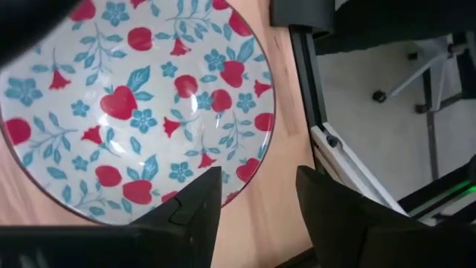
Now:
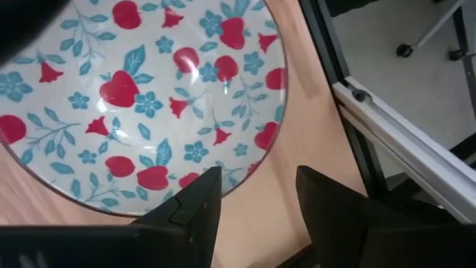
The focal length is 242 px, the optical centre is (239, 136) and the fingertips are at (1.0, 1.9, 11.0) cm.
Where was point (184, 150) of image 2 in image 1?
[169, 168]
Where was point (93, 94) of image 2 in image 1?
[94, 104]
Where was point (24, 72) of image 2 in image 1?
[39, 79]
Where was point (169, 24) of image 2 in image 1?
[177, 53]
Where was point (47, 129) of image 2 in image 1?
[48, 134]
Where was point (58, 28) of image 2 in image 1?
[77, 42]
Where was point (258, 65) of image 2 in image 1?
[250, 106]
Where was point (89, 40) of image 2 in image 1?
[101, 55]
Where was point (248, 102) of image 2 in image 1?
[235, 135]
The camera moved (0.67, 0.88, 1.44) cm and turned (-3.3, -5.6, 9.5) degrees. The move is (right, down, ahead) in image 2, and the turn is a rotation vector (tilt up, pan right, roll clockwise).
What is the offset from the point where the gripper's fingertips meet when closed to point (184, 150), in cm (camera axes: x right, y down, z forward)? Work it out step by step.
In image 1: (169, 168)
Lens distortion: small
Corrected for the turn = (169, 168) rotated by (3.3, 5.6, -9.5) degrees = (199, 162)
Disparity in x = 199 − 184 = 15 px
Pixels from centre = 199 − 239 = -40 px
Depth = (focal length × move right − pixels from centre × move ahead) / disparity = (242 × 0.67 − (-40) × 1.44) / 15 = (162.14 − (-57.6)) / 15 = 219.74 / 15 = 14.6 cm
Right of the camera = (x − centre x) × depth / focal length = (184 − 239) × 14.6 / 242 = -3.3 cm
Down from the camera = (y − centre y) × depth / focal length = (150 − 136) × 14.6 / 242 = 0.8 cm
From the fingertips = (right, down, depth) − fingertips = (-3.3, 0.8, 14.6) − (1.0, 1.9, 11.0) = (-4.3, -1.1, 3.6) cm
Between the fingers? no
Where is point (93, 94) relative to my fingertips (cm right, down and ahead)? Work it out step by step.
In image 1: (94, 104)
Lens distortion: small
Corrected for the turn = (94, 104) rotated by (3.3, 5.6, -9.5) degrees = (119, 113)
Disparity in x = 119 − 93 = 26 px
Pixels from centre = 119 − 239 = -120 px
Depth = (focal length × move right − pixels from centre × move ahead) / disparity = (242 × 0.67 − (-120) × 1.44) / 26 = (162.14 − (-172.8)) / 26 = 334.94 / 26 = 12.9 cm
Right of the camera = (x − centre x) × depth / focal length = (93 − 239) × 12.9 / 242 = -7.8 cm
Down from the camera = (y − centre y) × depth / focal length = (94 − 136) × 12.9 / 242 = -2.2 cm
From the fingertips = (right, down, depth) − fingertips = (-7.8, -2.2, 12.9) − (1.0, 1.9, 11.0) = (-8.8, -4.1, 1.9) cm
Between the fingers? no
